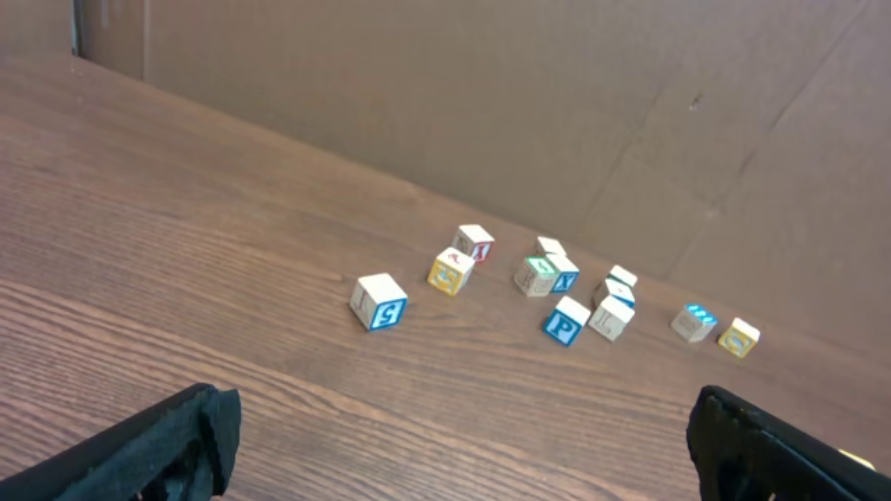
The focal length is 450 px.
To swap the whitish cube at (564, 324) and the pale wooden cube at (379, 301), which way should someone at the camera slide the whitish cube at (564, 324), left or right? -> Left.
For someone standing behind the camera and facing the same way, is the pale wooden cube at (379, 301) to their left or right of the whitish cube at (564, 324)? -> Left.
